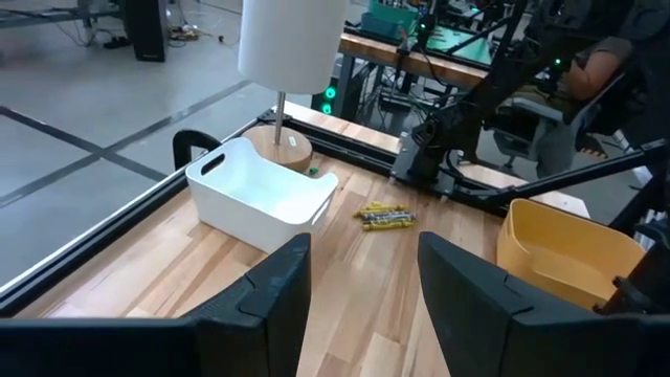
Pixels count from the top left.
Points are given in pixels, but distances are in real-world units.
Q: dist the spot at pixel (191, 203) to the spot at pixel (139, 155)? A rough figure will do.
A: ~1782 mm
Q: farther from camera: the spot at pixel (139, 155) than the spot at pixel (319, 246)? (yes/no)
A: yes
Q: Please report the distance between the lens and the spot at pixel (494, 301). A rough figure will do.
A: ~64 mm
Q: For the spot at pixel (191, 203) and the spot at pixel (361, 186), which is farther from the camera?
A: the spot at pixel (361, 186)
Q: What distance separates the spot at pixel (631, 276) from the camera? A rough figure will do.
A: ~343 mm
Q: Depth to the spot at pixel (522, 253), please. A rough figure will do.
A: ~478 mm
